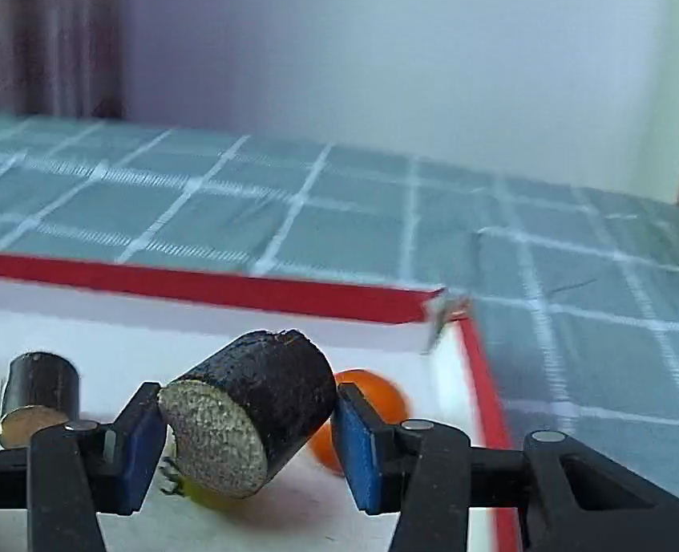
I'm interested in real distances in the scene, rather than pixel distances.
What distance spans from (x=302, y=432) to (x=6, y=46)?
1.12 metres

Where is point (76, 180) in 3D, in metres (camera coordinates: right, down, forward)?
(-0.224, -0.082, 0.476)

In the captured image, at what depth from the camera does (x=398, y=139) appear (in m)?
1.12

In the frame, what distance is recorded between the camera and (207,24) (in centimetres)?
116.5

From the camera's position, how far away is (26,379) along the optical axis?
0.678 feet

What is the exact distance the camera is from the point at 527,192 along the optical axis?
570 mm

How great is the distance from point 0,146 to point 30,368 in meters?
0.43

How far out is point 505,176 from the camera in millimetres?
605

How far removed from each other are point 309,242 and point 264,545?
0.829 ft

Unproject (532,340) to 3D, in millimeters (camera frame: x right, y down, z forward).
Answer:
(114, 38, 337)

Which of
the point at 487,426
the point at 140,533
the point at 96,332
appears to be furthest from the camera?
the point at 96,332

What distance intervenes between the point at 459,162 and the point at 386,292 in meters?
0.85

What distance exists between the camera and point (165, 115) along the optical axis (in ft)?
4.26

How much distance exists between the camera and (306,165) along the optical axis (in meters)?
0.56

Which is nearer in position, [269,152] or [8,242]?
[8,242]

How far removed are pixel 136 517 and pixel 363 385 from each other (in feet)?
0.33

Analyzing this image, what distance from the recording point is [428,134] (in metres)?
1.10

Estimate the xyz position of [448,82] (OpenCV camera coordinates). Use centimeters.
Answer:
(20.6, -34.7, 104.4)

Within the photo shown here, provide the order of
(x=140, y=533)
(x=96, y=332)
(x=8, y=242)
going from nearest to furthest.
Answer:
(x=140, y=533) → (x=96, y=332) → (x=8, y=242)

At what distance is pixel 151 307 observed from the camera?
29.8 centimetres

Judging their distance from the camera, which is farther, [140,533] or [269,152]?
[269,152]

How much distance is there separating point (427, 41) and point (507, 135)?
0.22 metres

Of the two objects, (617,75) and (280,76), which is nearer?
(617,75)
